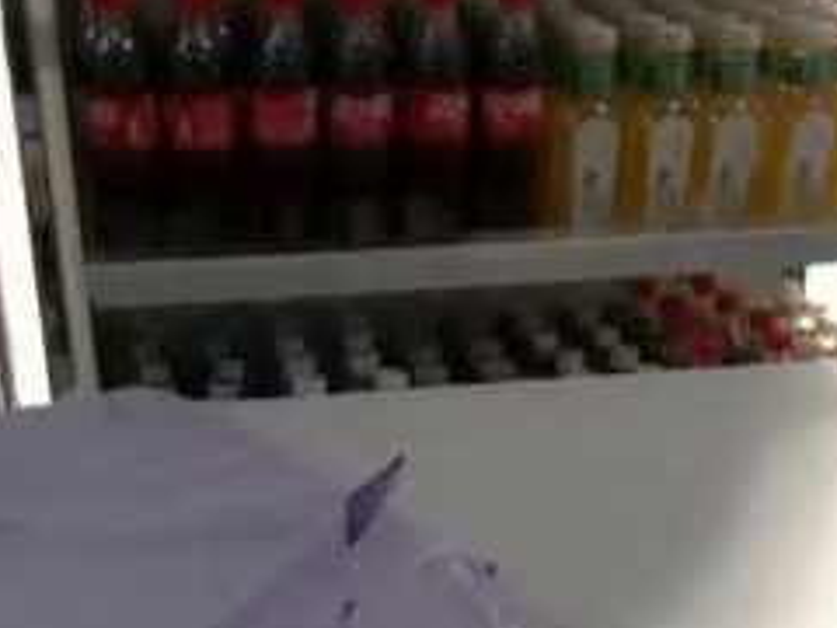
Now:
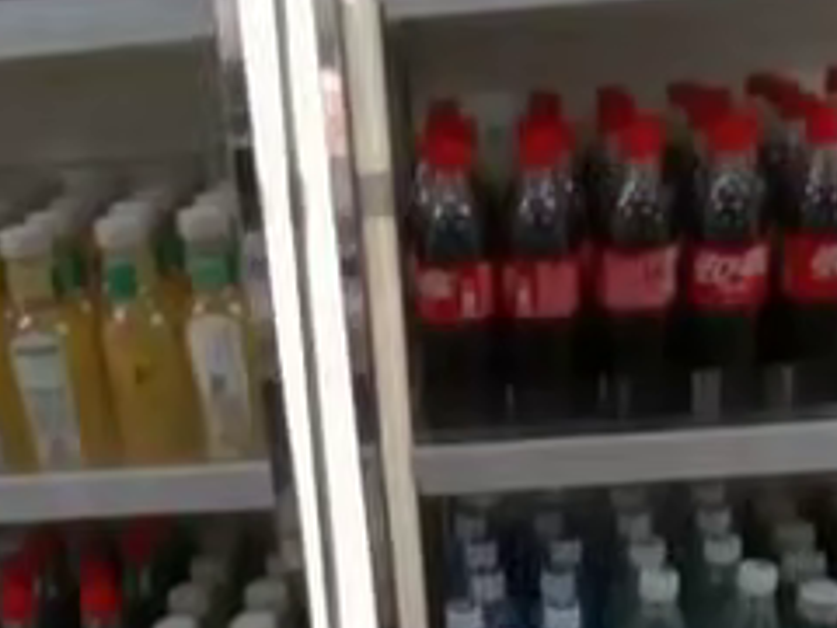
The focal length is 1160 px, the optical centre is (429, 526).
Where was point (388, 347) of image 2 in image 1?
[58, 174]
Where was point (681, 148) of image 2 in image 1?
[321, 4]
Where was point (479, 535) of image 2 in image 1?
[152, 356]
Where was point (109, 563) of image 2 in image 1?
out of view
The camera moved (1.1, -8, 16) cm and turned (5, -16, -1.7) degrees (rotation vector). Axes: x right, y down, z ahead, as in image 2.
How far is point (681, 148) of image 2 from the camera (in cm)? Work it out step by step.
In image 1: (321, 4)
Lens distortion: small
Without the rotation = (321, 4) rotated by (-5, 16, 1.7) degrees = (660, 117)
Parallax in y = 117 - 148 = -31 px
Pixels from centre = 117 - 526 = -409 px
Depth = (focal length * move down - pixels from centre * move ahead) / parallax = (1160 * (-8) - (-409) * 16) / (-31) = (-9280 - (-6544)) / (-31) = -2736 / (-31) = 88.3 cm
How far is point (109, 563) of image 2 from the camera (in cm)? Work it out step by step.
In image 1: out of view, so can't triangulate
Depth ~ 106.6 cm
